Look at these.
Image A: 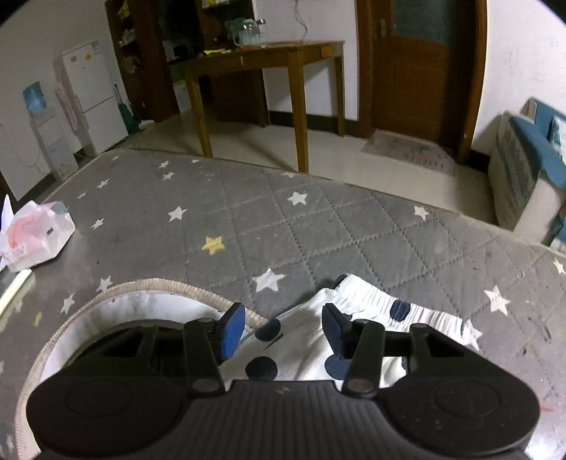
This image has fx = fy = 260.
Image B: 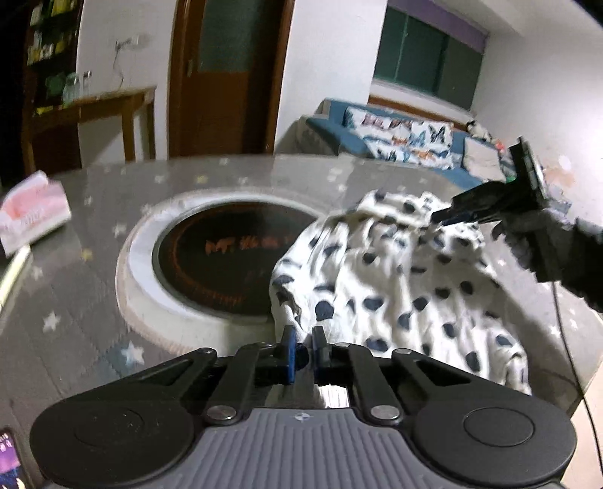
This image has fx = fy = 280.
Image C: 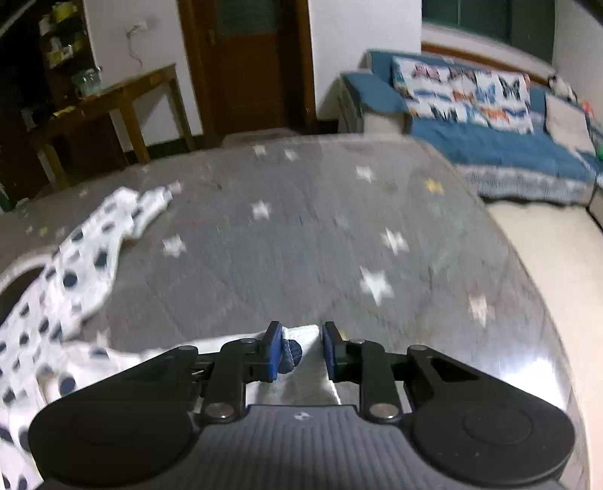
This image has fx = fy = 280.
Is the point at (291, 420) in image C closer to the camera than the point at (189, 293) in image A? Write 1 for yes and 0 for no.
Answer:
1
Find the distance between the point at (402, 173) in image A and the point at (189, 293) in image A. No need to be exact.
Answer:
Approximately 1.57 meters
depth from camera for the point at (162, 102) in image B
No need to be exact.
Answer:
Approximately 1.62 meters
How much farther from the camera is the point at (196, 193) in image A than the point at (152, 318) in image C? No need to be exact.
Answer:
0.12 meters
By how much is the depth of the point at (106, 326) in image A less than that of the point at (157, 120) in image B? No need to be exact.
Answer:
1.49 meters
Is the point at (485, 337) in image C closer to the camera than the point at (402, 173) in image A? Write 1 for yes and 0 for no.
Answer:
1
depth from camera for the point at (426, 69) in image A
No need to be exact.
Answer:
Approximately 1.33 meters
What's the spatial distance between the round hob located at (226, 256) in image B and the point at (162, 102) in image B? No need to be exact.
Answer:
Approximately 2.02 meters
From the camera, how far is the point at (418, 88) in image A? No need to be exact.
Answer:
Approximately 1.47 meters
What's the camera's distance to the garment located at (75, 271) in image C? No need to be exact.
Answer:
Approximately 0.24 meters
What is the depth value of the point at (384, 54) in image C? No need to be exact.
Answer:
Approximately 1.37 meters
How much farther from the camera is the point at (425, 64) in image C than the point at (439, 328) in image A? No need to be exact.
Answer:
1.16 meters
